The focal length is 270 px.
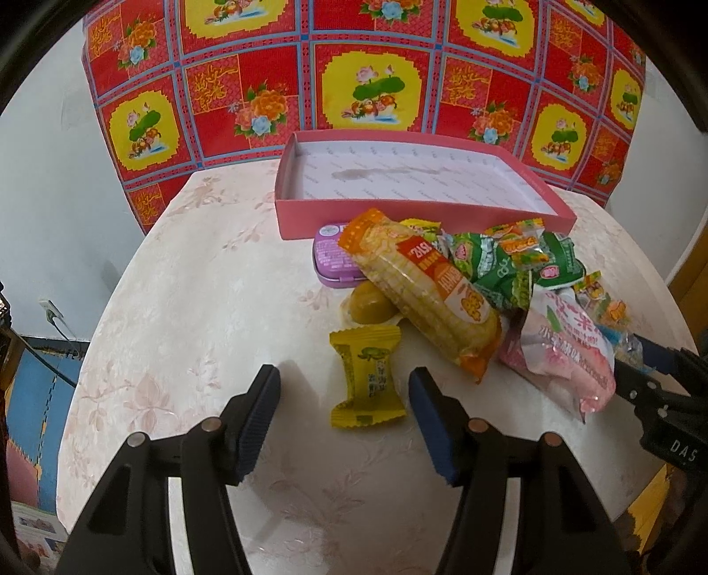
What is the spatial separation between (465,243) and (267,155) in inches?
10.55

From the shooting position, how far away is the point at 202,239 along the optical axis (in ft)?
0.64

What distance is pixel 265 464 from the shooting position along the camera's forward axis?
10.0 centimetres

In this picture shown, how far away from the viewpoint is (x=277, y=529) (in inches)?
3.20

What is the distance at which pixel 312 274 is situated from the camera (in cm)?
17.1

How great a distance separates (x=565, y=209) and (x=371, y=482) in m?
0.30

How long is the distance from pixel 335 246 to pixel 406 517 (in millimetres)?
151

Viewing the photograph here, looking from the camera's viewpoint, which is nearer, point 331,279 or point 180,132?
point 331,279

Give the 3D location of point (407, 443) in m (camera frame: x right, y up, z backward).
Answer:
(0.029, -0.064, -0.107)

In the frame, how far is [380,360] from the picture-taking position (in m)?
0.12

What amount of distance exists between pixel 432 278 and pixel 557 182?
0.42 meters

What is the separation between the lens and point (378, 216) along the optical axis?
0.16 meters

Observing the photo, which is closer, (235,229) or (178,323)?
(178,323)

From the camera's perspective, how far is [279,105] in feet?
0.81

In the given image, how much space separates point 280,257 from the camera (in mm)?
180

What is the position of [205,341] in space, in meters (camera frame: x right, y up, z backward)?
(-0.078, -0.023, -0.138)

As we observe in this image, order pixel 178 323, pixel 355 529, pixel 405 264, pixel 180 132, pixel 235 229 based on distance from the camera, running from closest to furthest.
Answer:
pixel 355 529 < pixel 405 264 < pixel 178 323 < pixel 235 229 < pixel 180 132

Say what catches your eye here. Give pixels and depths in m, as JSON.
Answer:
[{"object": "yellow candy", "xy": [367, 376], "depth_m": 0.113}, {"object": "box", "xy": [416, 212], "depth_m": 0.178}, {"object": "corn pack", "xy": [425, 292], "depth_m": 0.119}]
